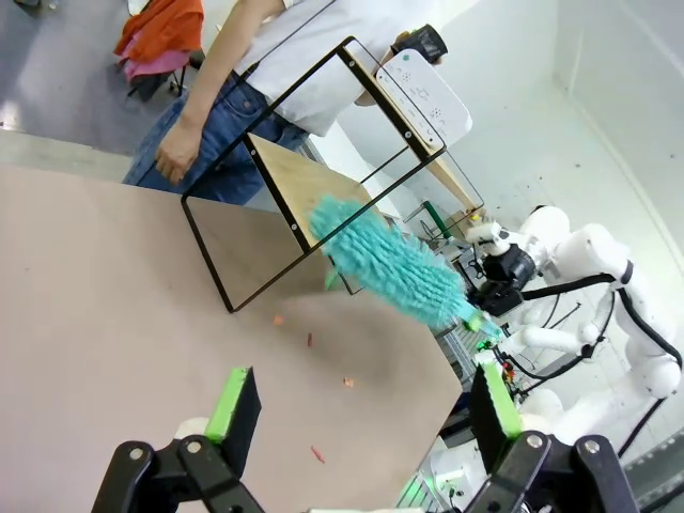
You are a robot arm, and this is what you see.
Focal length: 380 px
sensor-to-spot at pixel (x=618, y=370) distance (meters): 2.55
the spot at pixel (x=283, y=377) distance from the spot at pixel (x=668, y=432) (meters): 3.62
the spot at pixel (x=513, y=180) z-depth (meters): 3.17
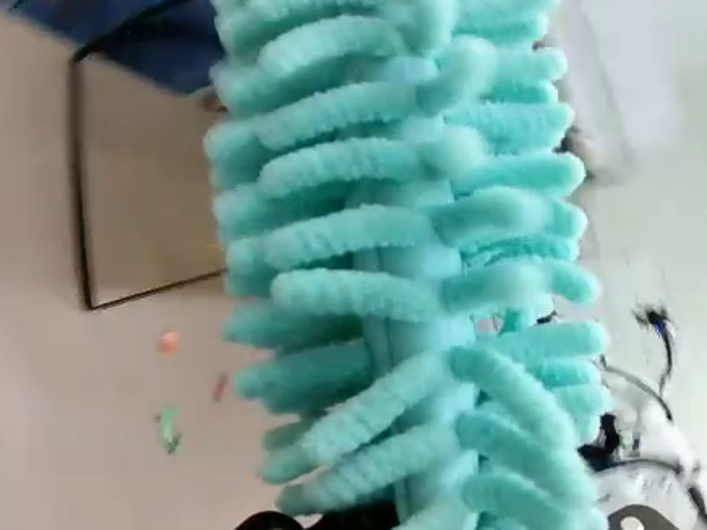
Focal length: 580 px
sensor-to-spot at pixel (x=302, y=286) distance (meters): 0.09
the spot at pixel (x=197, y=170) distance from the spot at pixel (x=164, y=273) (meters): 0.14
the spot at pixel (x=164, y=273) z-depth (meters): 0.51
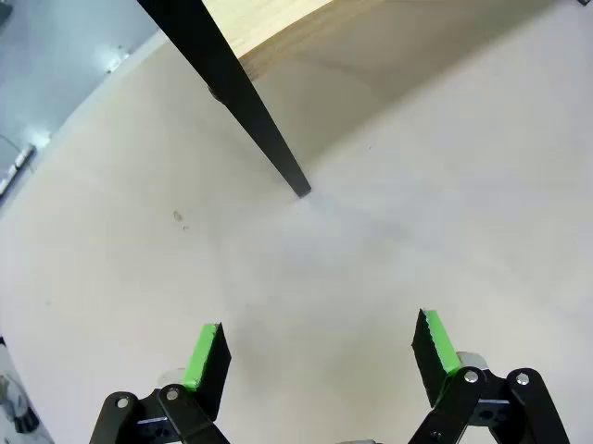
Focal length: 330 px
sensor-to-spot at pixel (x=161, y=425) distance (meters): 0.08
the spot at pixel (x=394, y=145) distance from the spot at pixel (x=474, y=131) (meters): 0.07
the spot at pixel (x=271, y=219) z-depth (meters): 0.25
